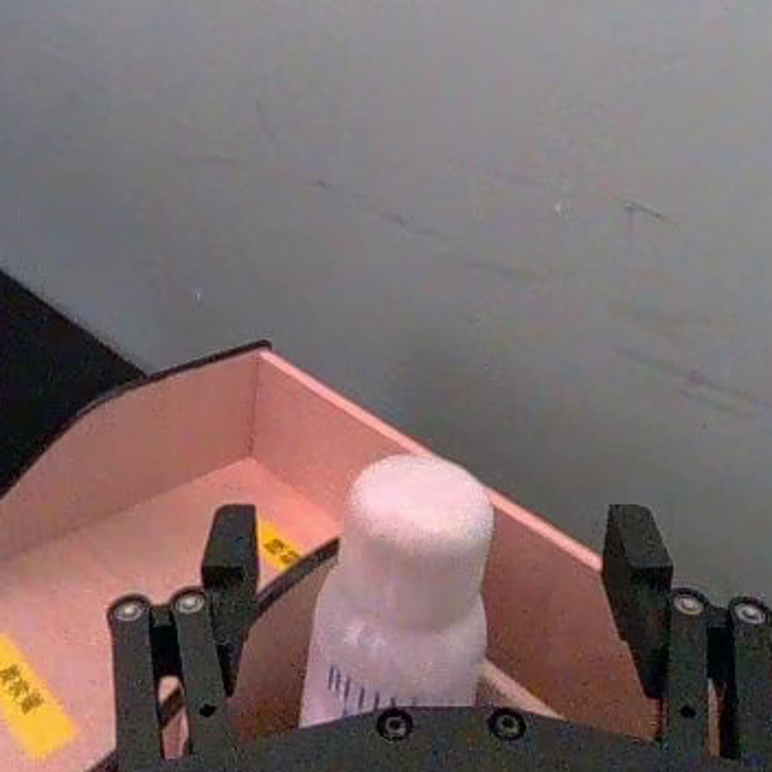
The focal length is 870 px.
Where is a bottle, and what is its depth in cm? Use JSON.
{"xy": [402, 599], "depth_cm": 19.4}
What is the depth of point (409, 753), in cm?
9.9
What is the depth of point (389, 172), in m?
0.426
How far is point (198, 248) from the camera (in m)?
0.544
